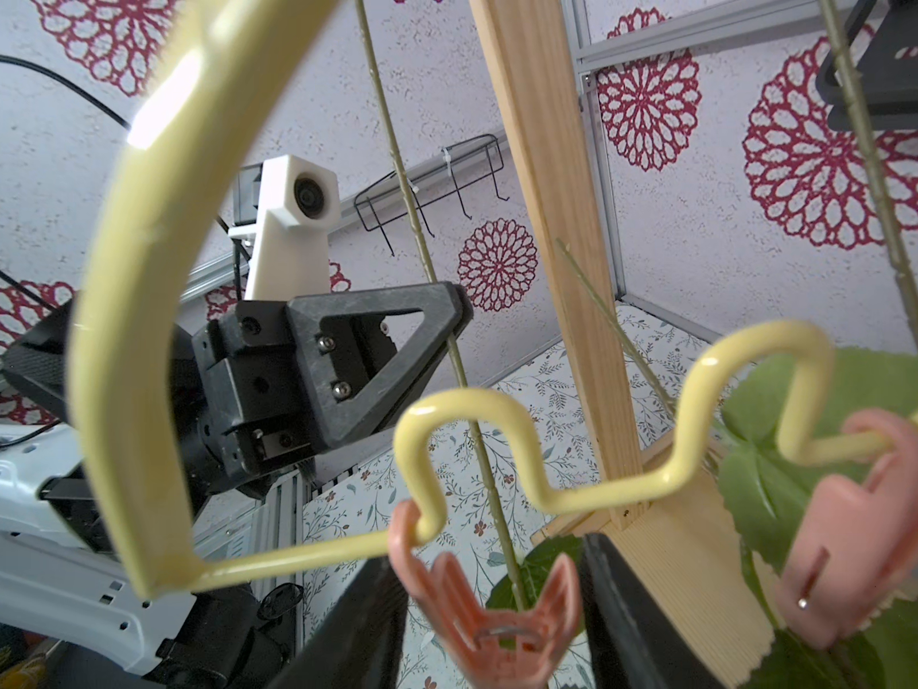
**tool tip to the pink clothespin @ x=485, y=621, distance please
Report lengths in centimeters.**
Approximately 1.3 centimeters.

